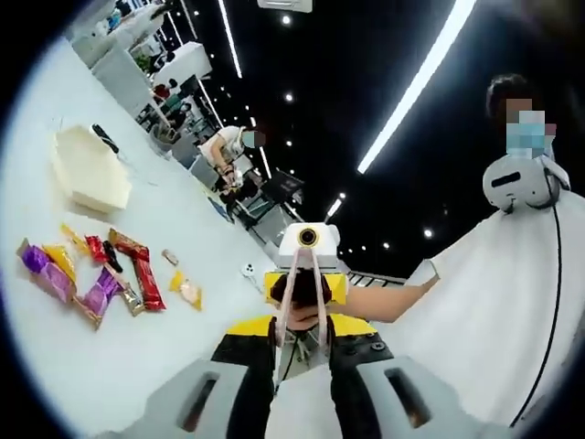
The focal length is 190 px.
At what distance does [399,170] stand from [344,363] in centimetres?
317.6

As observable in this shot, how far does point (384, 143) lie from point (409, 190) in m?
1.117

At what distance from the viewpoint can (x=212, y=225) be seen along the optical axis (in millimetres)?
878

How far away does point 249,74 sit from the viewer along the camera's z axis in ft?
11.132

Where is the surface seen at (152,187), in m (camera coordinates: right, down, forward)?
(-0.447, -0.119, 0.467)

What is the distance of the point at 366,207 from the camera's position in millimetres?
4072

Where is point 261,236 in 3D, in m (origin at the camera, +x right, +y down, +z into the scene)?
(-1.036, 0.325, 5.740)

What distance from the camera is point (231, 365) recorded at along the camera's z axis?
5.6cm

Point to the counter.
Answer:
(137, 366)

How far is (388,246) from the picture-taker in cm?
430.0

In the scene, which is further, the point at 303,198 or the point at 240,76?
the point at 303,198

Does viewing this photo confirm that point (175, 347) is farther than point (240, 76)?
No

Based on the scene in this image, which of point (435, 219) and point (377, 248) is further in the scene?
point (377, 248)

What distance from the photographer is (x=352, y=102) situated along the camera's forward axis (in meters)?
2.376

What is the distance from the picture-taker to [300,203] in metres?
6.238

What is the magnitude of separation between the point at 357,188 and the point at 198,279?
12.937 feet

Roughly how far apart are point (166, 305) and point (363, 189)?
397.7 cm

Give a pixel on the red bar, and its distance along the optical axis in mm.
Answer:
(144, 274), 209 mm

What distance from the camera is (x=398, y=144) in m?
2.302
